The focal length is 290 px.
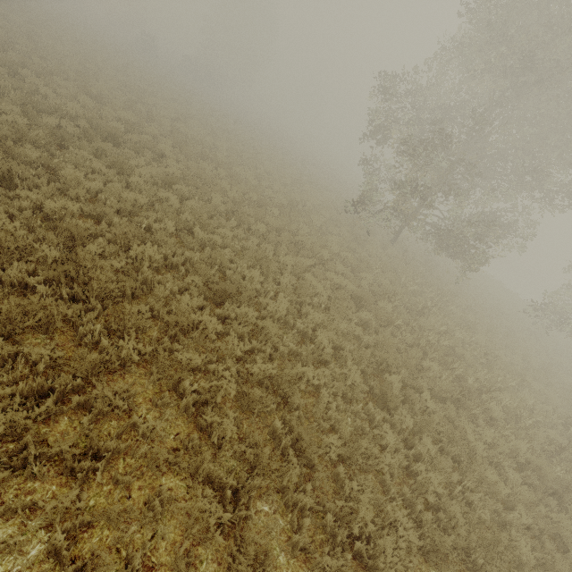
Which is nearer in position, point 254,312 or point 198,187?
point 254,312

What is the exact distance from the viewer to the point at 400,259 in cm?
1669

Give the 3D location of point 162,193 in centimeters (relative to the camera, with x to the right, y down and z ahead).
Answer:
(-381, -285, 880)

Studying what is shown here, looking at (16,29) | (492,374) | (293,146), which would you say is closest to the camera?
(492,374)

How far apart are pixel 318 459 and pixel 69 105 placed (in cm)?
1404

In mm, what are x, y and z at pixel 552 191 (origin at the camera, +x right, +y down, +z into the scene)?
(13212, -4670, 14164)

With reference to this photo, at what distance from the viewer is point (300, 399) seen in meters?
5.44

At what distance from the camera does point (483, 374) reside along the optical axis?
32.2 ft

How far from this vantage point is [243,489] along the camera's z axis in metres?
3.77

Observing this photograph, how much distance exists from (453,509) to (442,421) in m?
2.42

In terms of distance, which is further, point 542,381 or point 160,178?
point 542,381

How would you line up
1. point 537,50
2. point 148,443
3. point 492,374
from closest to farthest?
point 148,443 → point 492,374 → point 537,50

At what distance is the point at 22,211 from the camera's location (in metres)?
6.00

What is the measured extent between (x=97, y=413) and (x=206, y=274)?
384 cm

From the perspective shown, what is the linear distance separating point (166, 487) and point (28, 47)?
20.8m

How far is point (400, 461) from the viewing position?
543 cm

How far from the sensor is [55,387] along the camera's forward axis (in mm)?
3734

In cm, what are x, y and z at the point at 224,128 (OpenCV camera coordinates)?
(-519, -1337, 2423)

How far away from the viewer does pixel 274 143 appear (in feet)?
98.1

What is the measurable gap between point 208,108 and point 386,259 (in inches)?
917

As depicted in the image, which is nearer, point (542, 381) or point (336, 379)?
point (336, 379)

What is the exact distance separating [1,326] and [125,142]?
34.7ft
